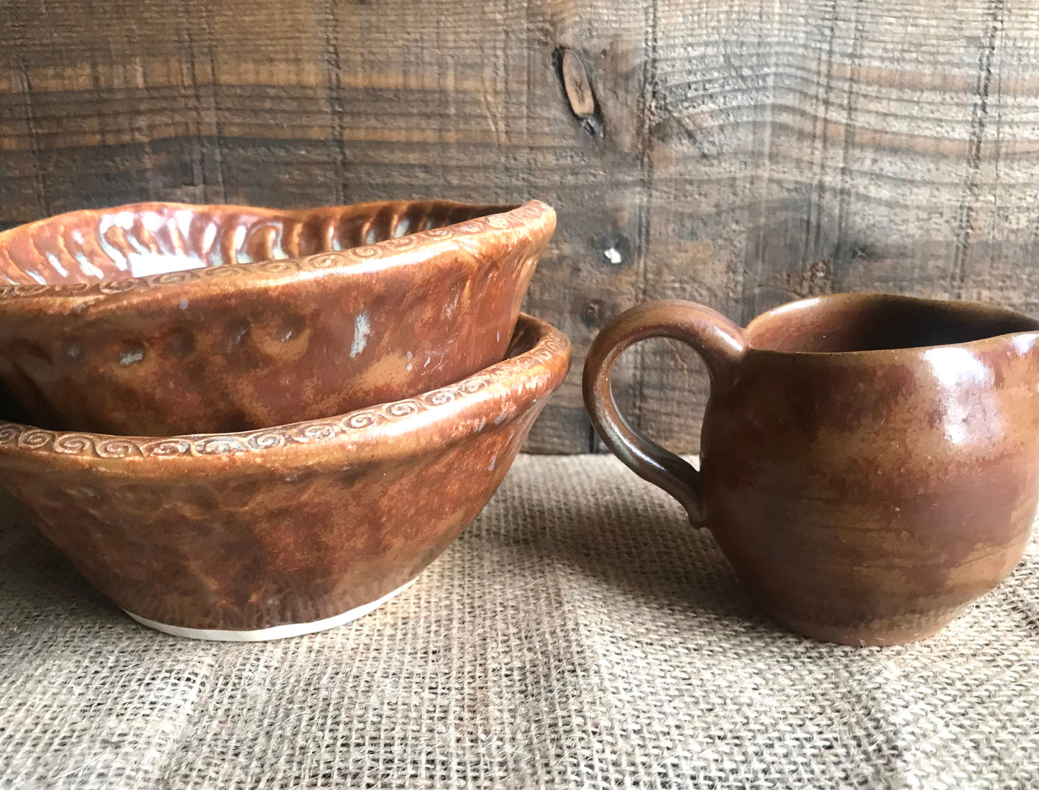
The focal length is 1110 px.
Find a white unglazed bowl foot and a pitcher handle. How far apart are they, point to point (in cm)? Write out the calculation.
White unglazed bowl foot: pixel (273, 629), depth ~ 28.0 cm
Pitcher handle: pixel (605, 409), depth ~ 29.2 cm
Difference in the image plane ~ 10.1 cm
Depth difference = 29.2 - 28.0 = 1.2 cm
Total distance = sqrt(difference in the image plane**2 + depth difference**2) = sqrt(10.1**2 + 1.2**2) = 10.2 cm
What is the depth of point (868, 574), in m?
0.26
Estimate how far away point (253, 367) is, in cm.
24.3
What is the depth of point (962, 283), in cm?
37.2
